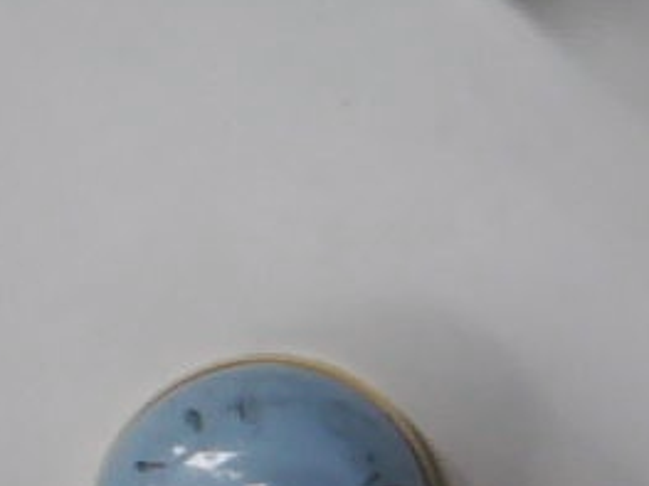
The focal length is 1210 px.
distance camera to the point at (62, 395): 9.0 in
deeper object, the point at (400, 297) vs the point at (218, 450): the point at (400, 297)
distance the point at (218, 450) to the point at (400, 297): 2.2 in
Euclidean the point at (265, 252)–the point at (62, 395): 1.8 in
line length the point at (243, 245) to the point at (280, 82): 1.3 in
